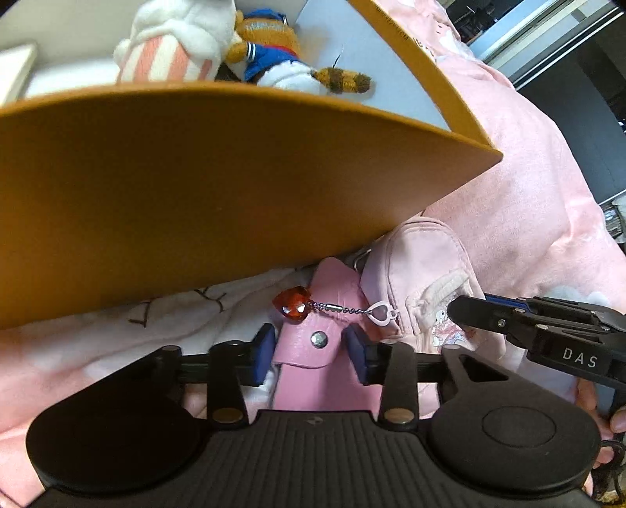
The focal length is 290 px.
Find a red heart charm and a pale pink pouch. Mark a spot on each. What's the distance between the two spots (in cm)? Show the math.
Red heart charm: pixel (292, 302), depth ≈ 13.9 cm
Pale pink pouch: pixel (316, 380), depth ≈ 13.0 cm
Gap in the image plane ≈ 3.8 cm
Depth gap = 13.9 − 13.0 = 0.9 cm
Straight-line distance = √(gap in the image plane² + depth gap²) = √(3.8² + 0.9²) = 3.9 cm
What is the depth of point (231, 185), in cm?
6.4
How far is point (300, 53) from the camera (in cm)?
19.5
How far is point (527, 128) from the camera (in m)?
0.18
